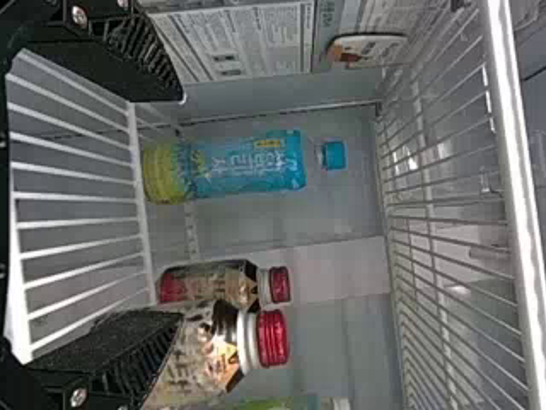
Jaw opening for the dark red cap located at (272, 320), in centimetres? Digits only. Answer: 1.9
